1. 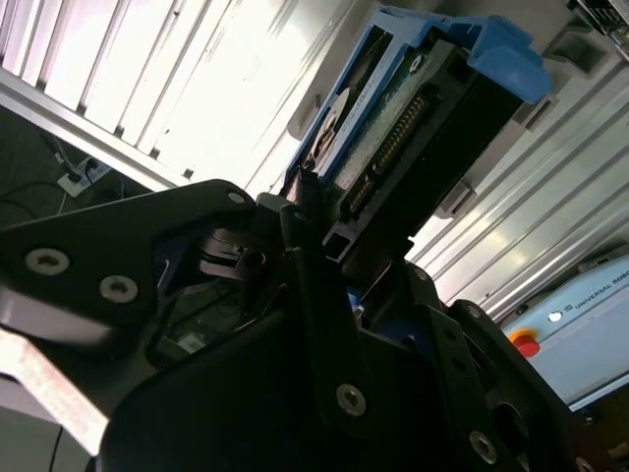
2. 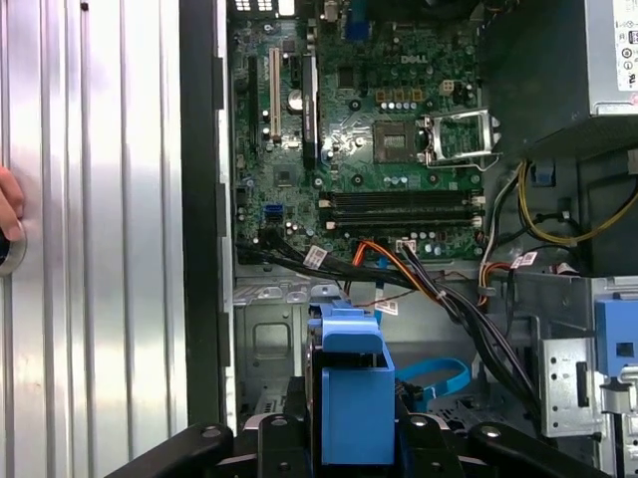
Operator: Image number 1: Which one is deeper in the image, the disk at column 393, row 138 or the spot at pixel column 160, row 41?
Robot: the spot at pixel column 160, row 41
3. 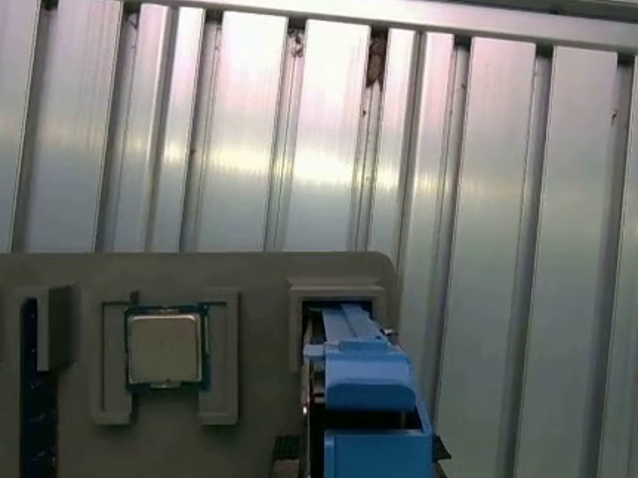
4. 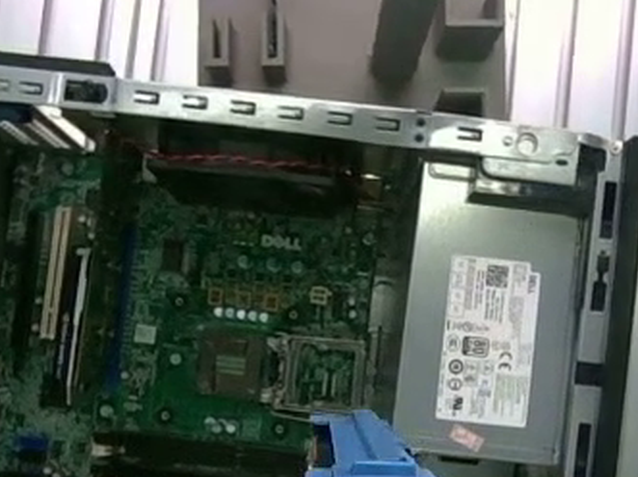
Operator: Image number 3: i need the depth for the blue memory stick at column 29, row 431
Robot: 25.0 centimetres
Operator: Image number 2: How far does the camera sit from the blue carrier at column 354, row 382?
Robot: 11.4 centimetres
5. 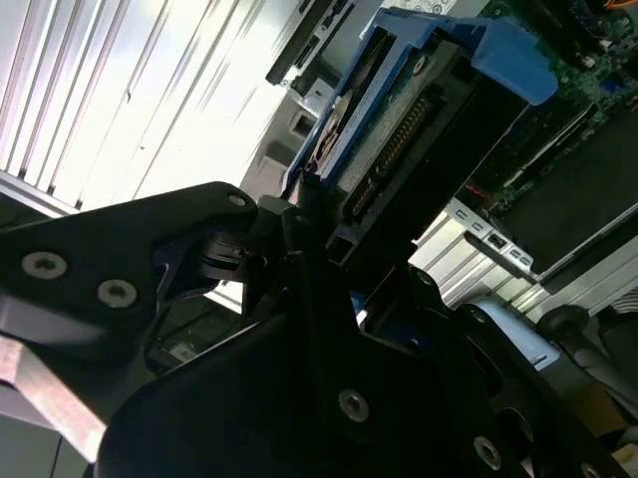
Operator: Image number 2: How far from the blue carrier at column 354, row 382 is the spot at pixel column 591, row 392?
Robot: 21.7 centimetres
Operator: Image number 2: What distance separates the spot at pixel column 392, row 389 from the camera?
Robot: 11.4 centimetres
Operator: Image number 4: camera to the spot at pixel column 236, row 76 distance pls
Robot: 53.4 centimetres
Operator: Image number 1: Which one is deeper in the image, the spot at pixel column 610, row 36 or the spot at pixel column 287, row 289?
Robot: the spot at pixel column 610, row 36
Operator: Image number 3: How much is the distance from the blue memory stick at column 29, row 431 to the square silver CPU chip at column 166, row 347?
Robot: 6.7 centimetres
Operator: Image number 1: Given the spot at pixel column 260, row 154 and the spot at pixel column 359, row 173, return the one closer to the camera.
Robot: the spot at pixel column 359, row 173
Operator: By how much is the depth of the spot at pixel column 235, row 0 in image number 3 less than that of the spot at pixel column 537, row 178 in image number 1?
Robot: 14.3 centimetres
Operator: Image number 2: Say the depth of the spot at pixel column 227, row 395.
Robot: 23.3 centimetres
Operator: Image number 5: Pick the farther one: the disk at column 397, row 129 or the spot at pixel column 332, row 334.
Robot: the disk at column 397, row 129
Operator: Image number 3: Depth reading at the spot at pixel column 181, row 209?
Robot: 28.0 centimetres
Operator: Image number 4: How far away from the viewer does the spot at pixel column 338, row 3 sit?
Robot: 54.1 centimetres
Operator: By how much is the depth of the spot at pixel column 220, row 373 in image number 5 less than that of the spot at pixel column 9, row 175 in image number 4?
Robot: 44.0 centimetres
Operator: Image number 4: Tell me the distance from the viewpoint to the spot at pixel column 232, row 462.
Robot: 47.8 centimetres
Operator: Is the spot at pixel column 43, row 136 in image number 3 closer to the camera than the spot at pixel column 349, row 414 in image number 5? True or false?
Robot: false
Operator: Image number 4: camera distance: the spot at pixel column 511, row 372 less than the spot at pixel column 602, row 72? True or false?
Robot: true
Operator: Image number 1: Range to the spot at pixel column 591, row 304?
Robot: 46.8 centimetres
